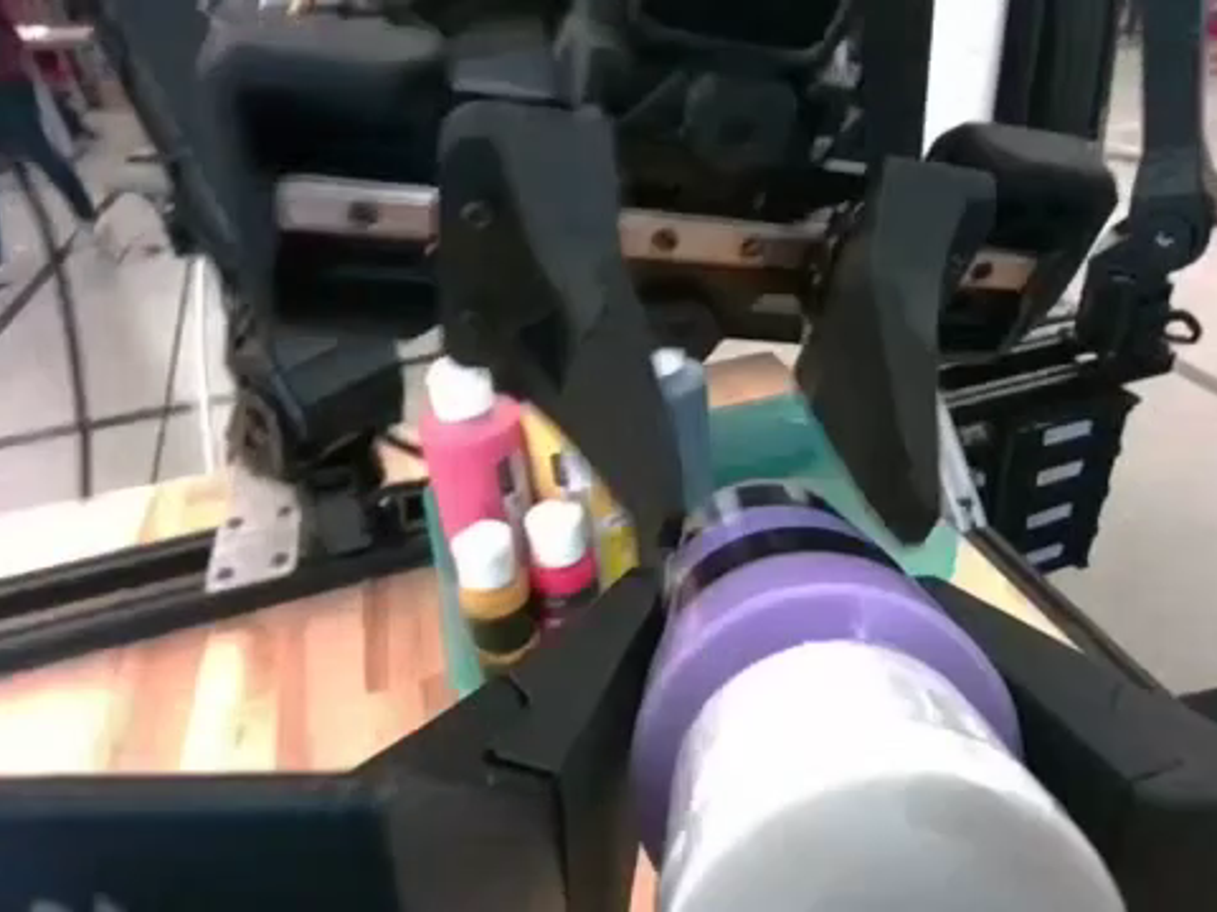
To grasp the round white cap at 480,545, what opening width is needed? In inches, please. Roughly is fine.

1 inch

What's the depth of the bottle at 475,452 in this frame? In inches, please. Roughly is fine.

15 inches

